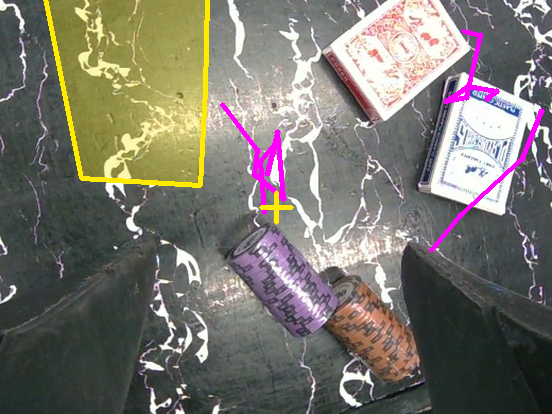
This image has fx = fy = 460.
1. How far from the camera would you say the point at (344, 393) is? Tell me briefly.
Looks like 33.9 cm.
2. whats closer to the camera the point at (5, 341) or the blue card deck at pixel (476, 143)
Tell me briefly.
Going with the point at (5, 341).
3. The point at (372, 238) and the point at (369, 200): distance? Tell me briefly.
approx 2.9 cm
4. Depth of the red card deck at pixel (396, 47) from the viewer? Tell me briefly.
Around 31.8 cm.
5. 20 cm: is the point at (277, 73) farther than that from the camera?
Yes.
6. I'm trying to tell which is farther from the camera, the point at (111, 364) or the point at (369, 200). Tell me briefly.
Probably the point at (369, 200).
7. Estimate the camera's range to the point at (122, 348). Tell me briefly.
It's roughly 12.2 cm from the lens.
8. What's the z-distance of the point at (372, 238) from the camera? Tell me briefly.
Around 34.0 cm.
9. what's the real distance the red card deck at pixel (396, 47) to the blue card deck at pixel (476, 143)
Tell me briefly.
I get 9.3 cm.
